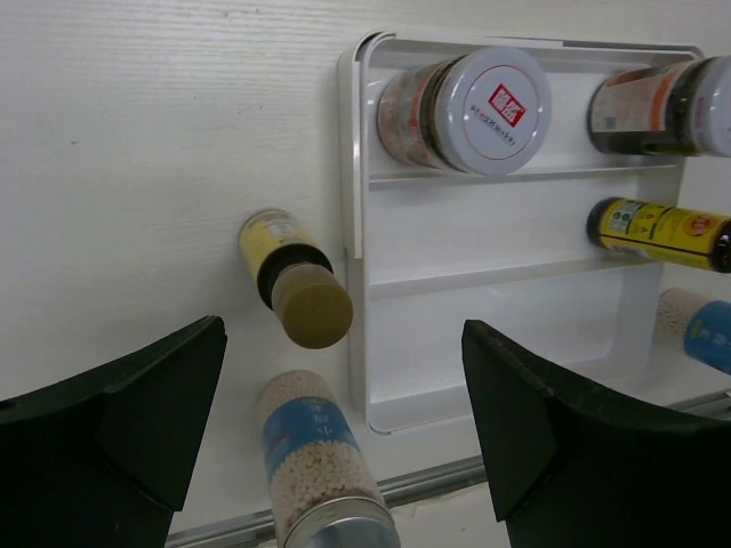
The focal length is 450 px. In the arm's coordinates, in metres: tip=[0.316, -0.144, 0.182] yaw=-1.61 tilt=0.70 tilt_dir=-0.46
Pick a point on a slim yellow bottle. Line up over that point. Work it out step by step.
Slim yellow bottle: pixel (298, 285)
Where the gripper would land: (322, 306)
Offset right in the image ≈ -0.008 m
Offset up in the image ≈ 0.008 m
Image right, in the arm's axes = (cos(yaw), sin(yaw)) = (cos(-1.61), sin(-1.61)) = (-0.039, -0.999)
Image up, in the arm's axes = (-sin(yaw), cos(yaw)) = (0.999, -0.039)
Move = offset right * image right + offset up * image up = -0.008 * (-0.039, -0.999) + 0.008 * (0.999, -0.039) = (0.008, 0.008) m
New position = tip + move = (0.316, -0.144) + (0.008, 0.008) = (0.324, -0.136) m
Distance to move = sqrt(0.008^2 + 0.008^2) = 0.011 m
Lined up before the move (within 0.02 m)? 0.011 < 0.02, so yes
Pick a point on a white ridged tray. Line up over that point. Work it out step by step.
White ridged tray: pixel (450, 248)
Where the gripper would land: (322, 306)
Offset right in the image ≈ 0.135 m
Offset up in the image ≈ -0.011 m, after correcting for the viewing angle (in raw pixels, the point is above the landing spot)
Image right, in the arm's axes = (cos(yaw), sin(yaw)) = (cos(-1.61), sin(-1.61)) = (-0.039, -0.999)
Image up, in the arm's axes = (-sin(yaw), cos(yaw)) = (0.999, -0.039)
Move = offset right * image right + offset up * image up = 0.135 * (-0.039, -0.999) + (-0.011) * (0.999, -0.039) = (-0.016, -0.134) m
New position = tip + move = (0.316, -0.144) + (-0.016, -0.134) = (0.300, -0.278) m
Distance to move = sqrt((-0.016)^2 + (-0.134)^2) = 0.135 m
Lined up before the move (within 0.02 m)? 0.135 >= 0.02, so no
